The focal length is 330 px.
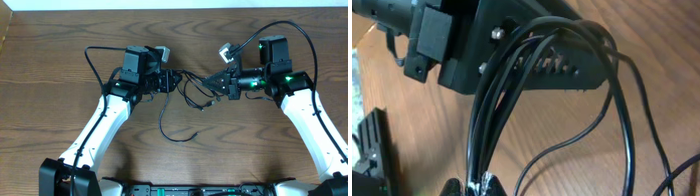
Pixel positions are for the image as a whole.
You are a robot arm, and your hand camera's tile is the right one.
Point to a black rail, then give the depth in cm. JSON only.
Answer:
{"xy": [379, 135], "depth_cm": 55.7}

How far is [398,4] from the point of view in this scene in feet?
0.577

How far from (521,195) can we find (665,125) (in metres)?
0.168

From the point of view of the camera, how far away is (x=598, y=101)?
38.9cm

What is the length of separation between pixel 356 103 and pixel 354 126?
93 mm

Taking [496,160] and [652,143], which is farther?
[496,160]

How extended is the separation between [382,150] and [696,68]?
463 millimetres

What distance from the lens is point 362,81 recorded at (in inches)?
29.29

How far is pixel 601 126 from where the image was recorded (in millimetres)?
374

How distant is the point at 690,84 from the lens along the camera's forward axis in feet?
1.138

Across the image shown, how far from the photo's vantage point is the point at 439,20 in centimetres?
15.4

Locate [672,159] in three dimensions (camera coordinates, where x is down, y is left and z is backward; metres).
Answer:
(0.055, -0.129, -0.324)

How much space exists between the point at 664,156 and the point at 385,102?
0.523 meters

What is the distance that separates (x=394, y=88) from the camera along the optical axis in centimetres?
64.4

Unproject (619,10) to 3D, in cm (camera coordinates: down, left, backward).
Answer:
(-11.0, -11.3, -43.3)

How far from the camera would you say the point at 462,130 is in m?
0.484

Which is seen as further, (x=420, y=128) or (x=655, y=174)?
(x=420, y=128)
